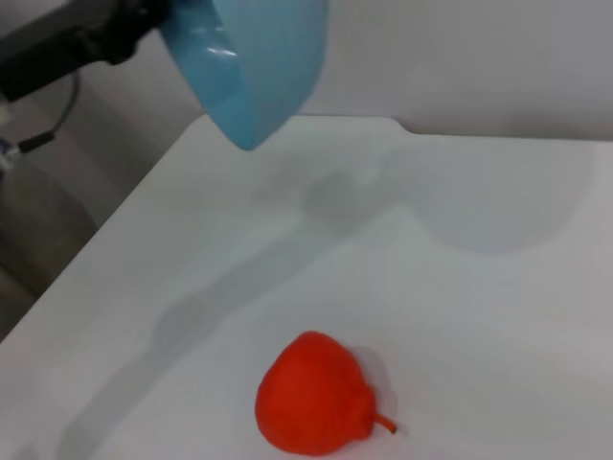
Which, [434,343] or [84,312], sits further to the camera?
[84,312]

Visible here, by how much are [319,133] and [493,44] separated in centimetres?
25.2

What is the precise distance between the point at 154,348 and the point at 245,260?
12.4cm

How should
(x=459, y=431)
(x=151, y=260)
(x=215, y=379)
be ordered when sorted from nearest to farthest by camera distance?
(x=459, y=431) → (x=215, y=379) → (x=151, y=260)

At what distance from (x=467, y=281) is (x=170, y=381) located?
0.284 m

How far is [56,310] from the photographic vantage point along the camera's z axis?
72.9 cm

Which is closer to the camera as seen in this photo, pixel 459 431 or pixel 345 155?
pixel 459 431

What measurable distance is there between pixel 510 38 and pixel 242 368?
34.7 centimetres

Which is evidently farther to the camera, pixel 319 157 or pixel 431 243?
pixel 319 157

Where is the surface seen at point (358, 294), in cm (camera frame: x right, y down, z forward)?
(3.8, 5.3, 48.3)

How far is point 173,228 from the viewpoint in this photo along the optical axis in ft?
2.336

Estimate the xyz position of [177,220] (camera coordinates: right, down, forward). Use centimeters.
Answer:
(-16.8, -1.3, 72.0)

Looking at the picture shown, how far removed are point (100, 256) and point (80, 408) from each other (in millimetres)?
238

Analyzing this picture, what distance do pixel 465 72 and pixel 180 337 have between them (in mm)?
363

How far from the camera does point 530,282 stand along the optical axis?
408mm

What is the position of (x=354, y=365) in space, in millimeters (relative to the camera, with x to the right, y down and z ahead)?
(29, 94, 408)

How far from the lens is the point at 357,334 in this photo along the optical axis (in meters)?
0.456

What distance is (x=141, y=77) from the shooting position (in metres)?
0.884

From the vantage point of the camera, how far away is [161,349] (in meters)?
0.572

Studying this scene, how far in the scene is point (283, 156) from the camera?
0.690m

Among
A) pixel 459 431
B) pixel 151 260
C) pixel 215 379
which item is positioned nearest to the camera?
pixel 459 431

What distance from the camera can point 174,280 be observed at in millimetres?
637

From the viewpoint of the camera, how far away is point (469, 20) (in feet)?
1.535
